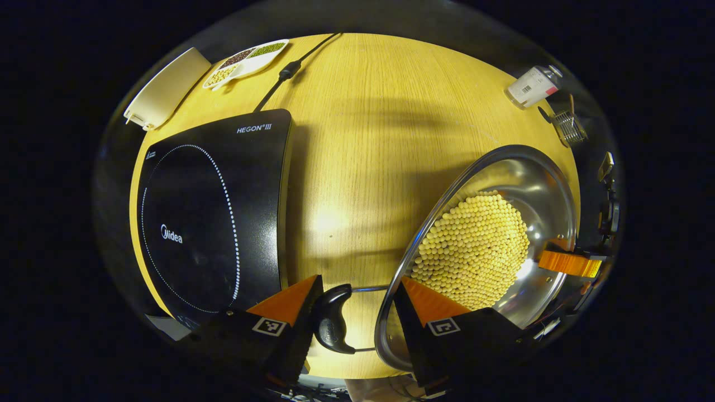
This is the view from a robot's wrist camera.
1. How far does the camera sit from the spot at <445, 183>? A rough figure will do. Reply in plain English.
The spot at <445, 183> sits about 16 cm away.
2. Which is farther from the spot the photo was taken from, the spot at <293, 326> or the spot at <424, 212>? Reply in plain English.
The spot at <424, 212> is farther.
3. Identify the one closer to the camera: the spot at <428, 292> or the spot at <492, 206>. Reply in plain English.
The spot at <428, 292> is closer to the camera.
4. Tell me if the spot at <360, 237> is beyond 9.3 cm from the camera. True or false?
True.
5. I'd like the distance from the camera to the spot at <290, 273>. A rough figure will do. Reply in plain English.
It's roughly 16 cm from the lens.
